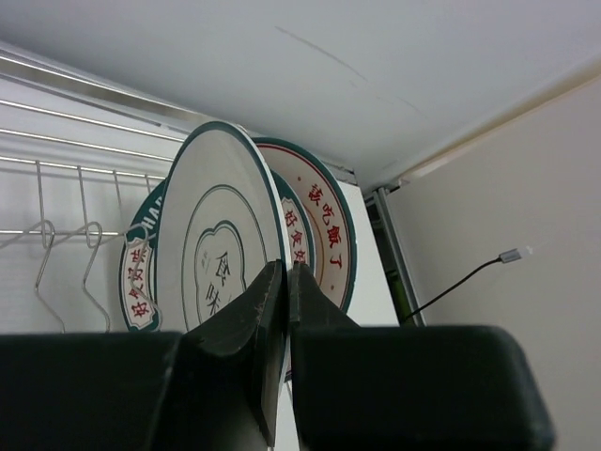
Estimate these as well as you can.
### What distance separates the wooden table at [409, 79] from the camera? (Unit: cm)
not in frame

### Give the depth of the red-lettered plate at [331, 225] relative to the camera. (Unit: cm)
25.9 cm

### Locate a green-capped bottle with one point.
not in the image

